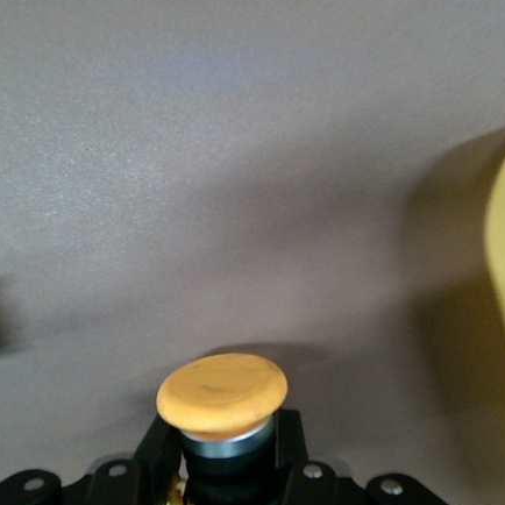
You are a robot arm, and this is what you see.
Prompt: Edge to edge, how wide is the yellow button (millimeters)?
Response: 38 mm

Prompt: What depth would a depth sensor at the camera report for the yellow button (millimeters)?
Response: 130 mm

